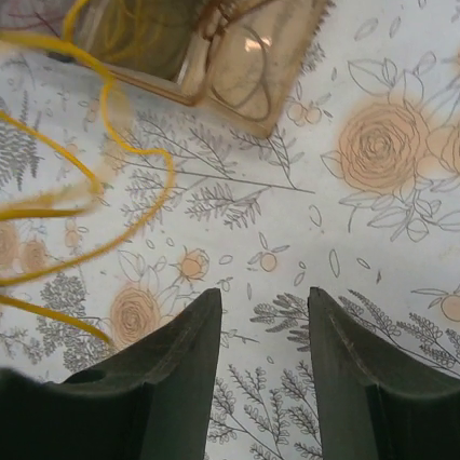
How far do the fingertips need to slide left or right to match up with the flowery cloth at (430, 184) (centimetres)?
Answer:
Right by 7.1 centimetres.
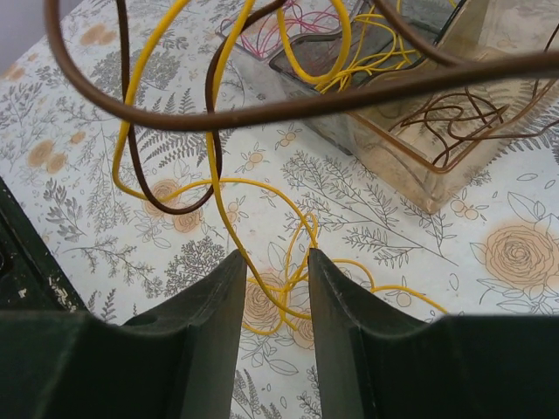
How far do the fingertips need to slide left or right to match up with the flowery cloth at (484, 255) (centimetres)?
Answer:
Right by 13.3 centimetres.
